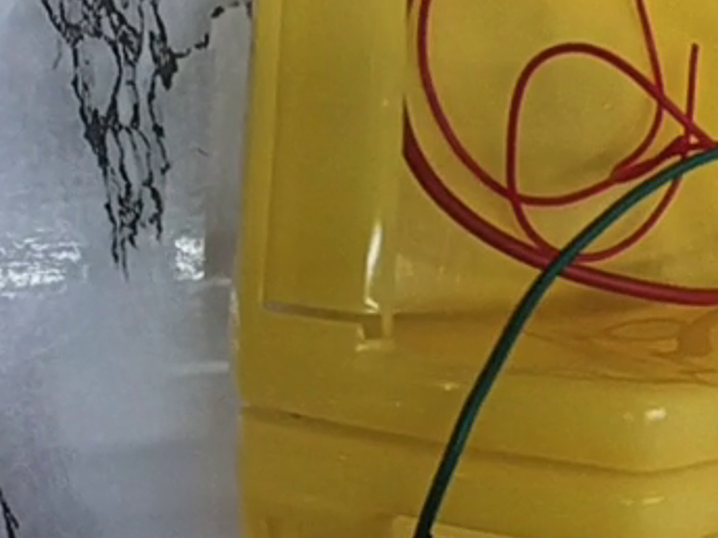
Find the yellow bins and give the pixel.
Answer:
(324, 132)

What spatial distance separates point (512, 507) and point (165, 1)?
0.111 meters

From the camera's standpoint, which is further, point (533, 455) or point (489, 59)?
point (489, 59)

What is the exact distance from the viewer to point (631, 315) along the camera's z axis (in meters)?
0.151

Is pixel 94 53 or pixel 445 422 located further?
pixel 94 53

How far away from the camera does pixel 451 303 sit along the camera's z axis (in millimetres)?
151

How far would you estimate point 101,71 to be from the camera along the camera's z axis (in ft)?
0.426

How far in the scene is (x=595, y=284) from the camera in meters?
0.157

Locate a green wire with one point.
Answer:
[666,176]

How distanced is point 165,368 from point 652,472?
0.307 feet

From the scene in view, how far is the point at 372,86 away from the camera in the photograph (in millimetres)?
100

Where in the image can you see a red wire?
[593, 113]

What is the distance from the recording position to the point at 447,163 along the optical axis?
14.8 centimetres

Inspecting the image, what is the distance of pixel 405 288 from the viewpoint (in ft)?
0.483

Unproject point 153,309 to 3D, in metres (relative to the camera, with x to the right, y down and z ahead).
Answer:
(-0.040, 0.008, 0.136)

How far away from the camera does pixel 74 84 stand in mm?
129

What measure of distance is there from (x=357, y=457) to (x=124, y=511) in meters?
0.066

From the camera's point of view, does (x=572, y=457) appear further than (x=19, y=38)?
No

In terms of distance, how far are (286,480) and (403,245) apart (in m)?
0.059

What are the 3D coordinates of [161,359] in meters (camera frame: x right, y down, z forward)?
(-0.039, 0.018, 0.137)
